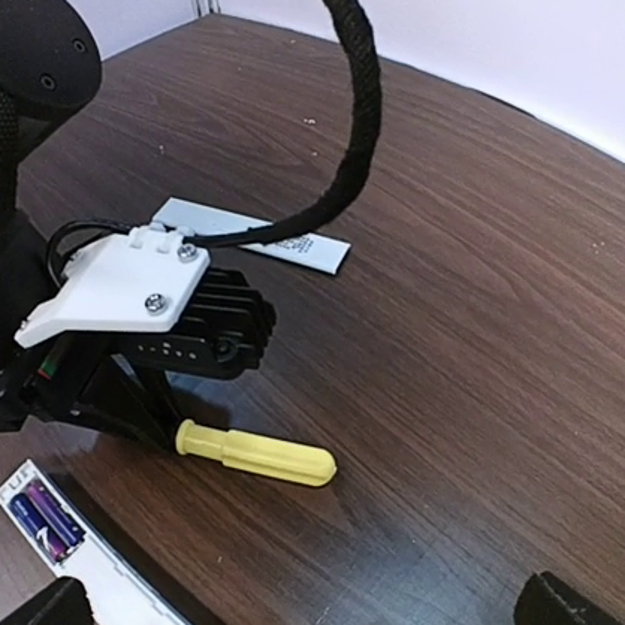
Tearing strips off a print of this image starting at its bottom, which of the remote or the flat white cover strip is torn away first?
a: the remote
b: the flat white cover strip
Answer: a
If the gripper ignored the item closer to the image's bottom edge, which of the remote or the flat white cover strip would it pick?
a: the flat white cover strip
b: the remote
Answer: a
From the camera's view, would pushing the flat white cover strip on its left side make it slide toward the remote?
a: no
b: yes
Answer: a
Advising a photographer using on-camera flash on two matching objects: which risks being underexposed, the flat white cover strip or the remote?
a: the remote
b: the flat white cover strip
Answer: b
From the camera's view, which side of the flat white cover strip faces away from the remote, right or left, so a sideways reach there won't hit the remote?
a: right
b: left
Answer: a
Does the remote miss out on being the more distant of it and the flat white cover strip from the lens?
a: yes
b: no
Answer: a
